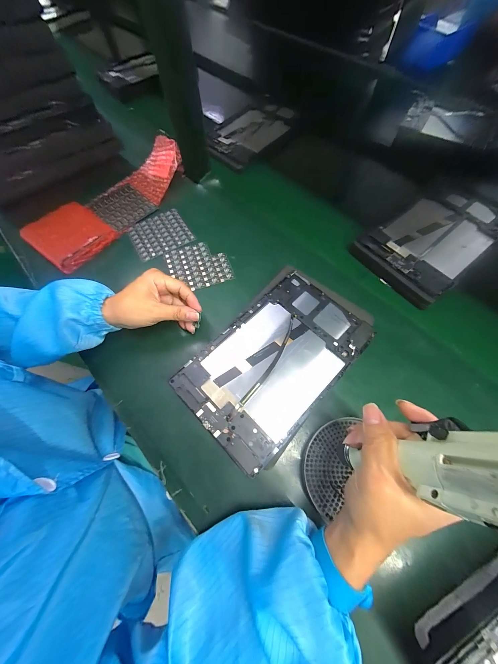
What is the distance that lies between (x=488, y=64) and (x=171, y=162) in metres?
0.94

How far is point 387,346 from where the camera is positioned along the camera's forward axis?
1.136 ft

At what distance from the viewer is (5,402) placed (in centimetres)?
23.9

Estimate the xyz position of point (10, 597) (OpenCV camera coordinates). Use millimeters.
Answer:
(-163, 182, 161)

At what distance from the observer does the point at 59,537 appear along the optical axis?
20.4 centimetres

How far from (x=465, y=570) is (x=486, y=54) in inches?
46.01

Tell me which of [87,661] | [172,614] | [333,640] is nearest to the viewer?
[333,640]

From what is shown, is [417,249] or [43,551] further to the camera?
[417,249]

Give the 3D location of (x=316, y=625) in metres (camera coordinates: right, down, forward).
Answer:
(0.043, 0.188, 0.151)

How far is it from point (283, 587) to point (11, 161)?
0.66 m

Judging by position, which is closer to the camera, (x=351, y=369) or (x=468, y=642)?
(x=468, y=642)

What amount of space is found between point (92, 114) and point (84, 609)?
26.10 inches

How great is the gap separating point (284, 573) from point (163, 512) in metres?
0.26

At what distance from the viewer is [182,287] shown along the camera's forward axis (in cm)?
30.6

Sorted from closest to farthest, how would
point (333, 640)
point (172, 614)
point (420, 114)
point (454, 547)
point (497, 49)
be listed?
point (333, 640), point (172, 614), point (454, 547), point (420, 114), point (497, 49)

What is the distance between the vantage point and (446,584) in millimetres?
236

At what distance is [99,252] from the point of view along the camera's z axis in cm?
42.0

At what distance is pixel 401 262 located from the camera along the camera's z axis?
0.37 m

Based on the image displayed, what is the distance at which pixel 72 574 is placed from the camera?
0.21 metres

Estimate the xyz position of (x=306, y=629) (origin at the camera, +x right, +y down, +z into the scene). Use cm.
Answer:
(3.7, 19.0, 15.0)

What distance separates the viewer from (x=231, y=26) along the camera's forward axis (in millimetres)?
935

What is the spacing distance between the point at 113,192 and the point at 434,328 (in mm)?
625
